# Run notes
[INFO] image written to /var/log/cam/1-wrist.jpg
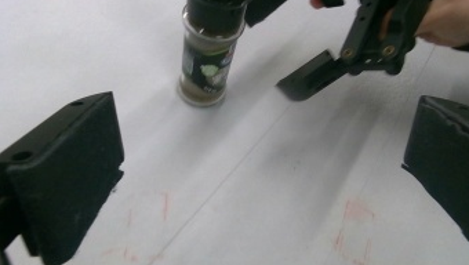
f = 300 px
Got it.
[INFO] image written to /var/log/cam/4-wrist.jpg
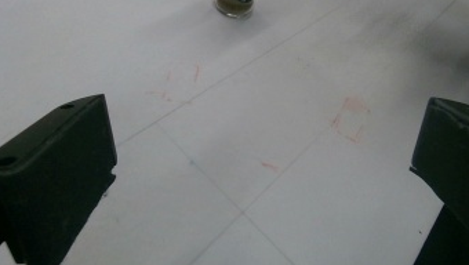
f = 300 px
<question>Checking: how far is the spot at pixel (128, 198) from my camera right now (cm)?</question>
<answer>Around 19.2 centimetres.</answer>
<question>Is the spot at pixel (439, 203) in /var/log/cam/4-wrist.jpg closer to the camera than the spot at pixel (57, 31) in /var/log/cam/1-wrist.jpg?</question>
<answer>Yes.</answer>
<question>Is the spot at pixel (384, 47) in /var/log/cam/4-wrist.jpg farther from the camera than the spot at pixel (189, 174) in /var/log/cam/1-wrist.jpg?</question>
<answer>Yes.</answer>
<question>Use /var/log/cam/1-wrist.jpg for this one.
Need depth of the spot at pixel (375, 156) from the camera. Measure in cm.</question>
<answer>Around 26.5 centimetres.</answer>
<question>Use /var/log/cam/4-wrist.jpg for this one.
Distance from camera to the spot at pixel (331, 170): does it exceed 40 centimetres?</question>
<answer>No.</answer>
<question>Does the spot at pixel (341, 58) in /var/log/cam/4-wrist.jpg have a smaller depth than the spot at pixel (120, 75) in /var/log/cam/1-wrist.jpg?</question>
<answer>No.</answer>
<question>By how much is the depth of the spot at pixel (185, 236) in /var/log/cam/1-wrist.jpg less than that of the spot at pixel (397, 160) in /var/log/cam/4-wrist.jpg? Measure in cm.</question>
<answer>5.0 centimetres.</answer>
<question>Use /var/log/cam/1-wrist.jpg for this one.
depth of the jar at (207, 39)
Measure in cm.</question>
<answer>Around 19.3 centimetres.</answer>
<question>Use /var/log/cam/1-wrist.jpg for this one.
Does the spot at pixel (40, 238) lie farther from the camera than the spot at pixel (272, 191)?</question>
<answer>No.</answer>
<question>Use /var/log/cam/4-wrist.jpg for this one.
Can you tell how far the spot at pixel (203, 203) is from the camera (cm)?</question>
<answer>Around 19.9 centimetres.</answer>
